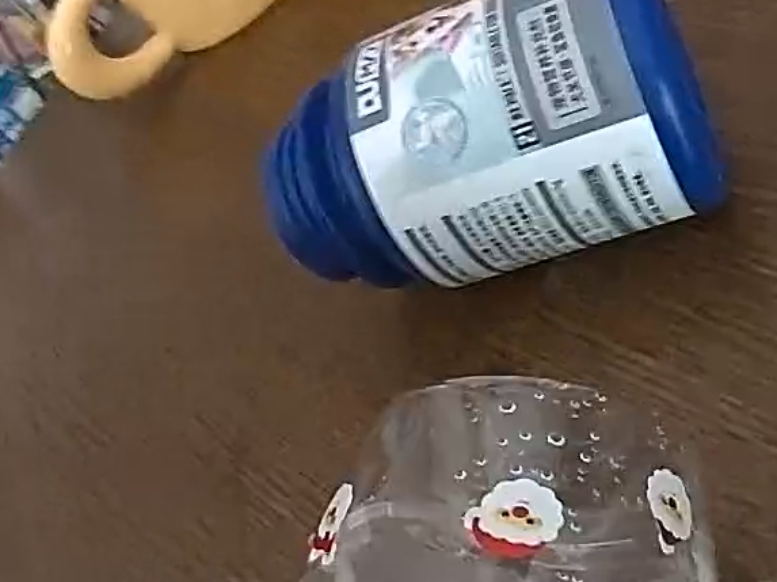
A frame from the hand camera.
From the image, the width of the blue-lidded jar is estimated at 0.057 meters.
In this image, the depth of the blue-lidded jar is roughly 0.150 meters.
